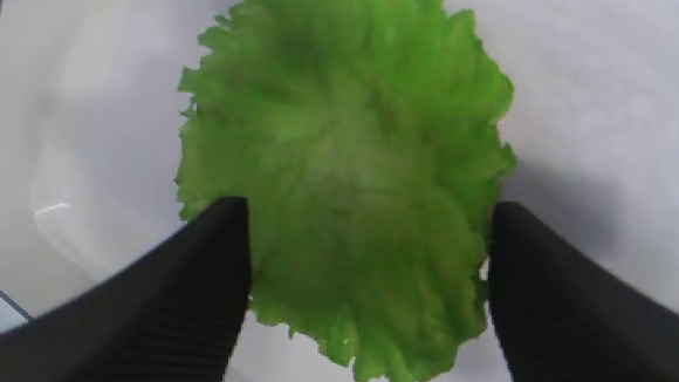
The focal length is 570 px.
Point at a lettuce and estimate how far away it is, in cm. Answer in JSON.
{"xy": [349, 101], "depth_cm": 15.2}
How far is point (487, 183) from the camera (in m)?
0.143
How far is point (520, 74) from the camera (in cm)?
15.9
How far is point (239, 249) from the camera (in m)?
0.111
